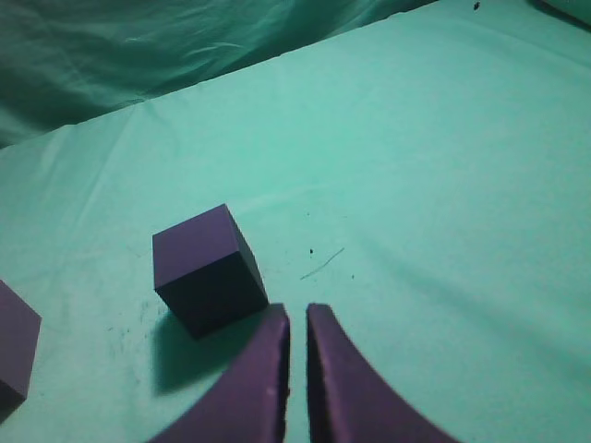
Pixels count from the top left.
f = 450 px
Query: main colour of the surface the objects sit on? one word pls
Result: Green
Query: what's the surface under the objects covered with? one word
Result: Cloth
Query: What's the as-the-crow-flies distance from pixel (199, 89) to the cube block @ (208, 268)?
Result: approximately 18.2 in
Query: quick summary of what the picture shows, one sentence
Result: A dark purple block sits on a green cloth, with part of another dark object at the left edge and the gripper's fingers at the bottom.
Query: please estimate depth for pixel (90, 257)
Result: approximately 16.2 in
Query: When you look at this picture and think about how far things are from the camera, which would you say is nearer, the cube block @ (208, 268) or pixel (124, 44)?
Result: the cube block @ (208, 268)
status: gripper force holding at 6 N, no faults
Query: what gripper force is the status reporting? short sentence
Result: The gripper force is 6 N.
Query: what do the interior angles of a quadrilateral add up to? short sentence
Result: They add up to 360 degrees.
